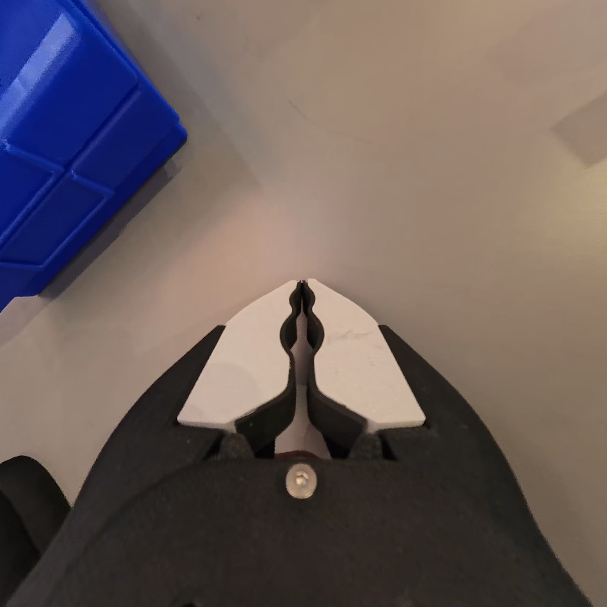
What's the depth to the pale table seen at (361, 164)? about 5.6 in
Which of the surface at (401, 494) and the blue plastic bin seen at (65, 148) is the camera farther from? the blue plastic bin seen at (65, 148)
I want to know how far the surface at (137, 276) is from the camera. about 7.3 in
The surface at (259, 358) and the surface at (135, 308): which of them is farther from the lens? the surface at (135, 308)
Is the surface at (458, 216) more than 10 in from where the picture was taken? no
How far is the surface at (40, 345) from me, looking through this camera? about 8.3 in
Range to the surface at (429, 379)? about 2.9 in
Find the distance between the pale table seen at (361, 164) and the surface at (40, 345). about 11.1 in
